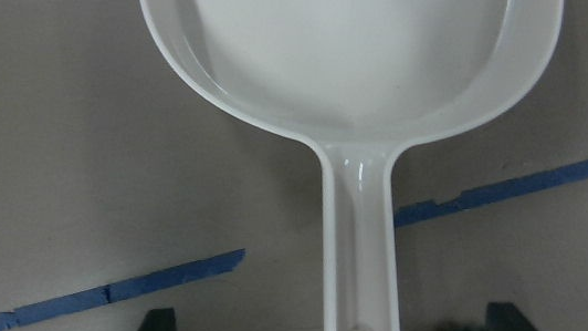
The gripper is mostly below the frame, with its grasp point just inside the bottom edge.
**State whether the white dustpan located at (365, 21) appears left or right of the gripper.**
The answer is right.

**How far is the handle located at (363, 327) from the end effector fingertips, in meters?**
0.055 m.

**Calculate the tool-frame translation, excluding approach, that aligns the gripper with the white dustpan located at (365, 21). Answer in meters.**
You'd move 0.032 m right and 0.107 m up.

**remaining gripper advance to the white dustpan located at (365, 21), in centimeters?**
I'd say 15.5 cm.

